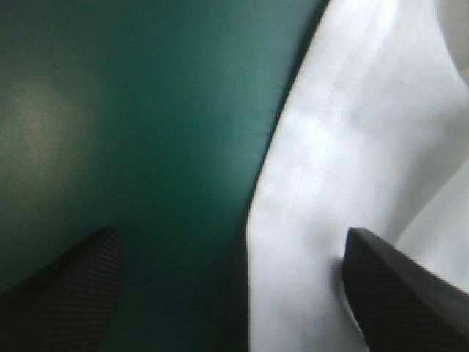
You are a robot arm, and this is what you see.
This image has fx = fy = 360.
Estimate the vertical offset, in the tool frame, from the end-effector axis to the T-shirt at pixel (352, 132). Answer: 1.4 in up
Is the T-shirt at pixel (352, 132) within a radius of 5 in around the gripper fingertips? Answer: yes
